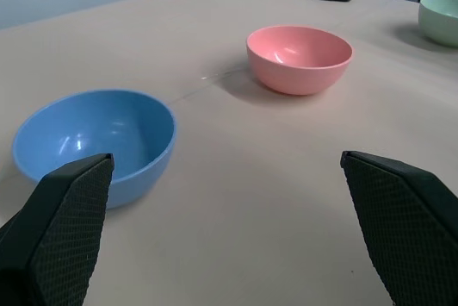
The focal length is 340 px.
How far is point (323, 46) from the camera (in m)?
0.46
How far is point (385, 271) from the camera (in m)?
0.08
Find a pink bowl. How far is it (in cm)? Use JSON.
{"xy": [311, 61], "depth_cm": 47.2}
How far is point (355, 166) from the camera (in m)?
0.10
